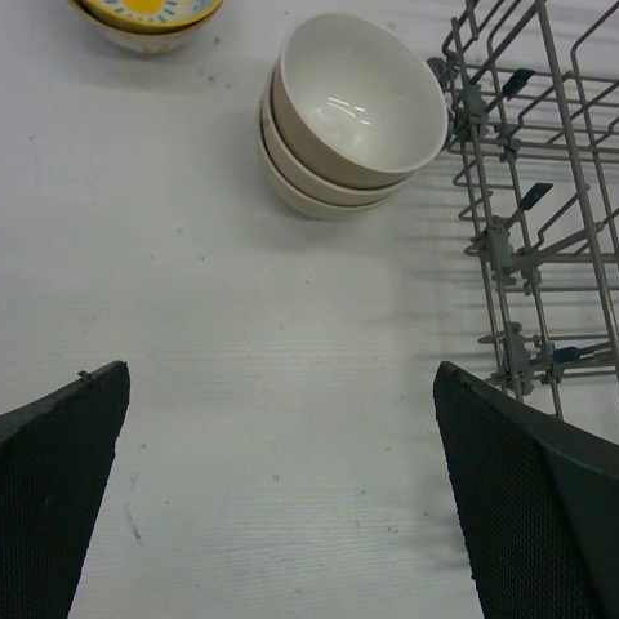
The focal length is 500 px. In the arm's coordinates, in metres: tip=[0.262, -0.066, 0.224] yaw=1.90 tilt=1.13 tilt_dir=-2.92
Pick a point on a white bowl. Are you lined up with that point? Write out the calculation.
White bowl: at (311, 206)
Spot straight below the gripper: (221, 430)
Offset right in the picture ~ 0.050 m
Offset up in the picture ~ 0.146 m
Picture right, in the arm's axes = (cos(yaw), sin(yaw)) = (cos(1.90), sin(1.90)) = (-0.323, 0.946)
Picture up, in the arm's axes = (-sin(yaw), cos(yaw)) = (-0.946, -0.323)
Move = offset right * picture right + offset up * picture up = 0.050 * (-0.323, 0.946) + 0.146 * (-0.946, -0.323) = (-0.154, 0.000) m
Target = tip + move = (0.262, -0.066) + (-0.154, 0.000) = (0.108, -0.066) m
Length of the move = sqrt((-0.154)**2 + 0.000**2) = 0.154 m
Lined up (within 0.02 m)? 0.154 >= 0.02, so no
